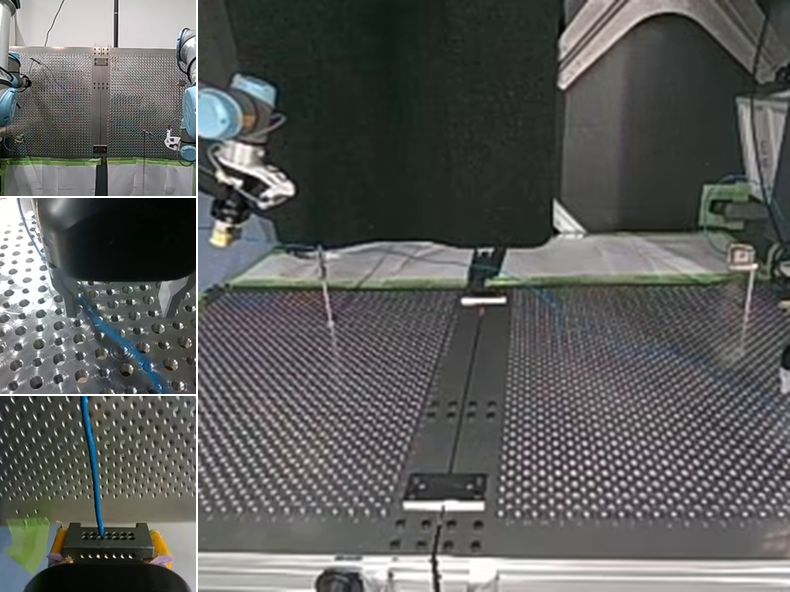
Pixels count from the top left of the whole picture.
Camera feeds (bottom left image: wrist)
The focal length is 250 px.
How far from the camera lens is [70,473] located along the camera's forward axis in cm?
34.8

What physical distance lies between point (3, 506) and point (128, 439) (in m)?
0.226

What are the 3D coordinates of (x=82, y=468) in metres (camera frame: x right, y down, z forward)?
(-0.021, -0.035, 0.343)

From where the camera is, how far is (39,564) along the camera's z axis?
41.9cm

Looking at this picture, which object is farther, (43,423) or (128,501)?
(128,501)

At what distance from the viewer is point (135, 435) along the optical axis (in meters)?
0.306

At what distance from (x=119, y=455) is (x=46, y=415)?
10.3 centimetres

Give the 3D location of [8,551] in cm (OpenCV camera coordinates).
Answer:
(-15.0, 9.7, 41.6)

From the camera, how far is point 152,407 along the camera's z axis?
28.0 centimetres

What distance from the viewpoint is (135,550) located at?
0.111 metres

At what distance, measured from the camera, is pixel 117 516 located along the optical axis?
1.354 ft

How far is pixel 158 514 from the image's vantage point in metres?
0.408

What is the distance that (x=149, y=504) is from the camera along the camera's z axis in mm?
391

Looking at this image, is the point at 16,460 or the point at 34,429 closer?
the point at 34,429

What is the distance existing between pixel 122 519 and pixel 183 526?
0.385 m

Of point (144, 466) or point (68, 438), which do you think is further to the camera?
point (144, 466)

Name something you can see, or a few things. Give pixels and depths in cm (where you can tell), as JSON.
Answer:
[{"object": "perforated desk", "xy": [184, 457], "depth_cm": 32.9}, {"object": "black connector", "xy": [108, 545]}, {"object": "blue cable", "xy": [93, 469]}]

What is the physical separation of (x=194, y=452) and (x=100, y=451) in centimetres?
12.4
